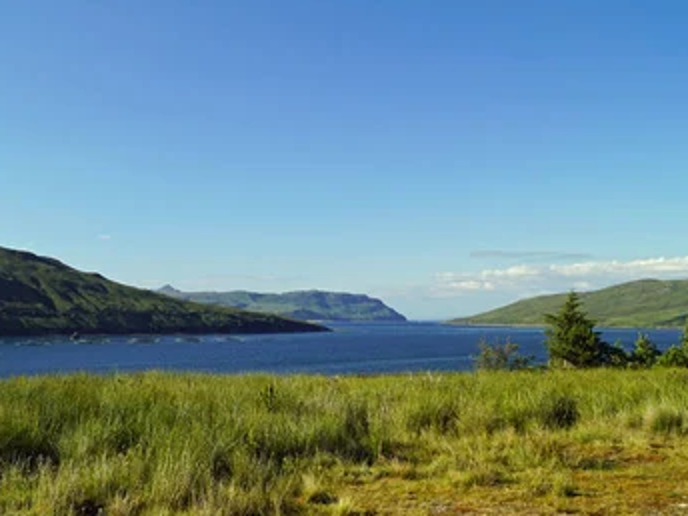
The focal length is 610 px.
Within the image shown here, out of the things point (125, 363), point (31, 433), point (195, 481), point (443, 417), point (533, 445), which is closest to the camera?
point (195, 481)

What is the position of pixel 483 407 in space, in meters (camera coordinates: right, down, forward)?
(2.67, 2.98, 12.27)

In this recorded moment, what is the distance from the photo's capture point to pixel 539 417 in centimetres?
1260

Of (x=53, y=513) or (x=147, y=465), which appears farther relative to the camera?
(x=147, y=465)

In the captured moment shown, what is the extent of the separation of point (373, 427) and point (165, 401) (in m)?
3.80

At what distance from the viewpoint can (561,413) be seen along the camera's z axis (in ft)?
43.3

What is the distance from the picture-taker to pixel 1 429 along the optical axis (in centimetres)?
819

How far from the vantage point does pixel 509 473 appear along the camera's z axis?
880 cm

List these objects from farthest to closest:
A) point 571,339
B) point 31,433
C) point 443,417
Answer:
point 571,339
point 443,417
point 31,433

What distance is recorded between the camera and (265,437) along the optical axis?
929cm

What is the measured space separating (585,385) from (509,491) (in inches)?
338

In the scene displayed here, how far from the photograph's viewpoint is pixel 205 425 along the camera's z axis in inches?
357

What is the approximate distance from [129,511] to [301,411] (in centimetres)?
568

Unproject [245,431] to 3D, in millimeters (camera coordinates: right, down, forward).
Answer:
(-1560, 2718, 9252)

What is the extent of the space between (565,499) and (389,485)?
6.89 feet

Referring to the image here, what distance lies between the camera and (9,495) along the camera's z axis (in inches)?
243

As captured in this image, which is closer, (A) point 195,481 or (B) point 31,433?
(A) point 195,481

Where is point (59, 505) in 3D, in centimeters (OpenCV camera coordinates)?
(-297, 259, 592)

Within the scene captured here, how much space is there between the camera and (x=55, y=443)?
8.38 m

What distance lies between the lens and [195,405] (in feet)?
34.5

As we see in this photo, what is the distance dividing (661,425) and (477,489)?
6139 millimetres

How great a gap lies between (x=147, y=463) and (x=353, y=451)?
3.46 meters

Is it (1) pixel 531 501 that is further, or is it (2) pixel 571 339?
(2) pixel 571 339
